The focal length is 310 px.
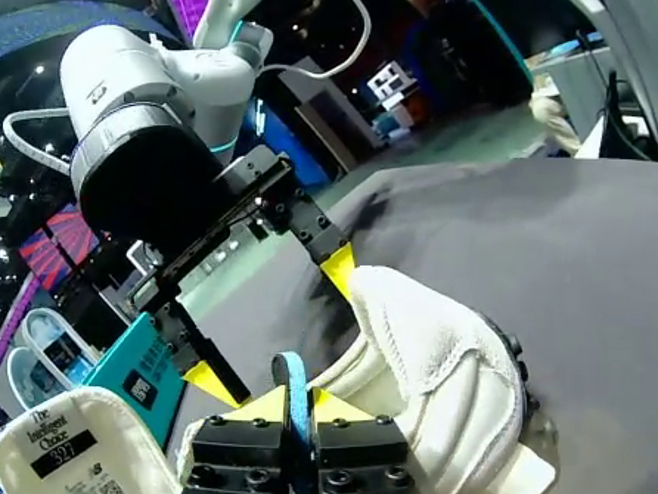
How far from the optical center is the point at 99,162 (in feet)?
0.339

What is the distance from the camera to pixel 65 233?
437.3 cm

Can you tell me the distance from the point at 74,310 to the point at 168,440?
5937mm

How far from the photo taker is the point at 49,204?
4189 millimetres

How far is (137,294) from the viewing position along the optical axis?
0.171 m

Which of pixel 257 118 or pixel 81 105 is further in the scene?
pixel 257 118

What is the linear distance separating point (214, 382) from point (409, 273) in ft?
0.753

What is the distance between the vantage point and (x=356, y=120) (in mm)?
5625

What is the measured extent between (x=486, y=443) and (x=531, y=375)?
0.301ft

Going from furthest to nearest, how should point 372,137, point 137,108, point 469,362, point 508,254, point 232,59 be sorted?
1. point 372,137
2. point 232,59
3. point 508,254
4. point 137,108
5. point 469,362

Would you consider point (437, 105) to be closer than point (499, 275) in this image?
No

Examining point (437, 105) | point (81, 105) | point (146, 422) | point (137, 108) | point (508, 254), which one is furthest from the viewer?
point (437, 105)

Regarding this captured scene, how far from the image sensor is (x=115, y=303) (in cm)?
486.7

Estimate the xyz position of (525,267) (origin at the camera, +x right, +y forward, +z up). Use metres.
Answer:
(0.153, 0.208, -0.012)

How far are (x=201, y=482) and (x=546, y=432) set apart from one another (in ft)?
0.489

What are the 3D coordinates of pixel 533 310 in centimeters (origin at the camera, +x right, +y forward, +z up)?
(13.6, 17.2, -3.8)

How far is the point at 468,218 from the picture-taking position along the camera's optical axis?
12.88 inches

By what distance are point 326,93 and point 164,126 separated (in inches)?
240.89

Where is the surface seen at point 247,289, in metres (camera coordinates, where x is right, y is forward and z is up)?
(-0.204, 0.756, -0.105)

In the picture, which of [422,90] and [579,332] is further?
[422,90]

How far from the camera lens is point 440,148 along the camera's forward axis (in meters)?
3.631

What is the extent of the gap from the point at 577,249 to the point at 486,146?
299.8 centimetres

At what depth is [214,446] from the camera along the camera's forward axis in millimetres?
65
